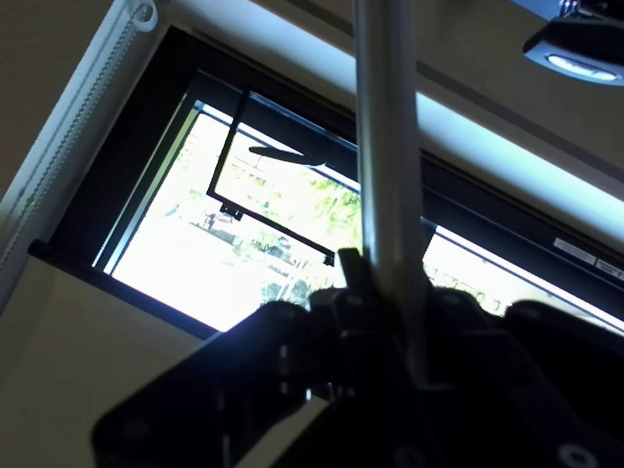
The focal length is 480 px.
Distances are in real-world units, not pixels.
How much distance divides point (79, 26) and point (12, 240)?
230mm

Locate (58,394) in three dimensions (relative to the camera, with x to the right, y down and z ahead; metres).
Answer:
(-0.274, 0.173, 0.504)

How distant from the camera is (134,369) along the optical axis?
512 mm

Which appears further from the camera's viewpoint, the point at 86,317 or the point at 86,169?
the point at 86,169

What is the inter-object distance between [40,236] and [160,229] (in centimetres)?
14.6

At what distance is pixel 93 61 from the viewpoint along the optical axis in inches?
19.04

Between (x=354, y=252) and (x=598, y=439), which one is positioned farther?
(x=354, y=252)

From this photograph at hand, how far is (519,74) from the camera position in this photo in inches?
20.36

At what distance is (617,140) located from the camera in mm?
529

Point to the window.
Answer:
(237,214)

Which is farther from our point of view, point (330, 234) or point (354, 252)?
point (330, 234)

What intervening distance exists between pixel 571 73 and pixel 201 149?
0.466 m

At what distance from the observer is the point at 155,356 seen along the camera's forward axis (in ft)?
1.690

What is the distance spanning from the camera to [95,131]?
0.559m

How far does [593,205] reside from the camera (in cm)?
56.8

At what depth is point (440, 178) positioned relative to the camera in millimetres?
621

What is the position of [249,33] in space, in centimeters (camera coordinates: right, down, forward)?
(-7.3, -23.2, 54.8)

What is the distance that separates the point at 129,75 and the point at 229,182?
17.9 centimetres
